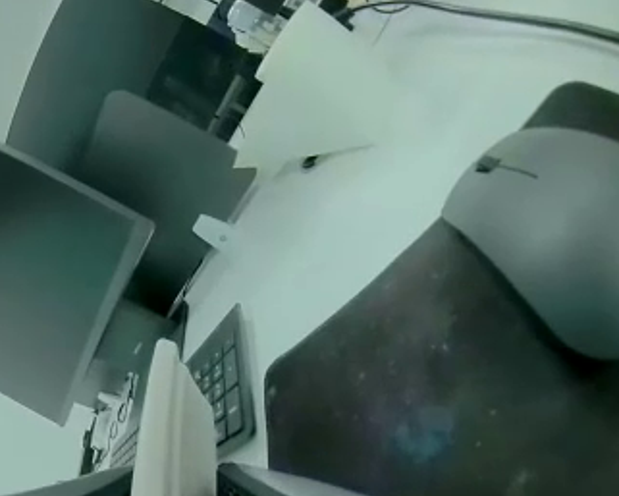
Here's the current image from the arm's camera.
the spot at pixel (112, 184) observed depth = 36 centimeters
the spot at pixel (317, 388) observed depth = 15 centimeters
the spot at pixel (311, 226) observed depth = 27 centimeters
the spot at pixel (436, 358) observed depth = 12 centimeters
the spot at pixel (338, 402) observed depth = 14 centimeters
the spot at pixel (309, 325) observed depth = 20 centimeters
